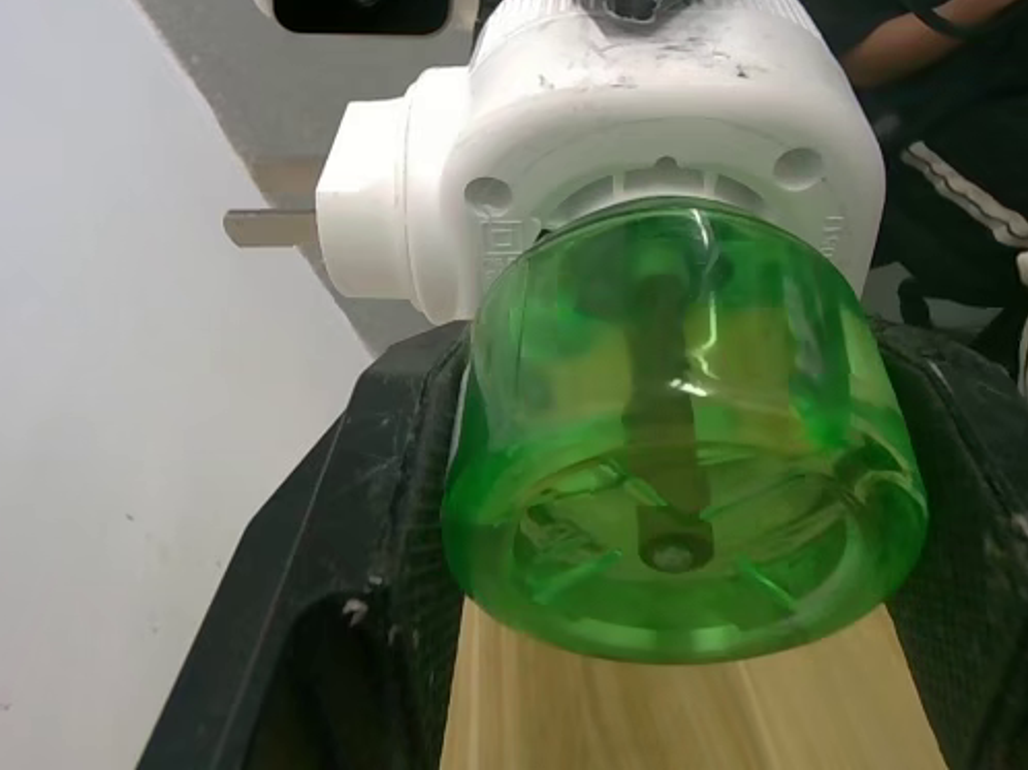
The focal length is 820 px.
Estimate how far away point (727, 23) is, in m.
0.10
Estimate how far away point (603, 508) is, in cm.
6.9
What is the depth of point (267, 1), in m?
0.17
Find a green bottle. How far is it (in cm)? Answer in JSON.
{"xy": [684, 482], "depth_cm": 6.7}
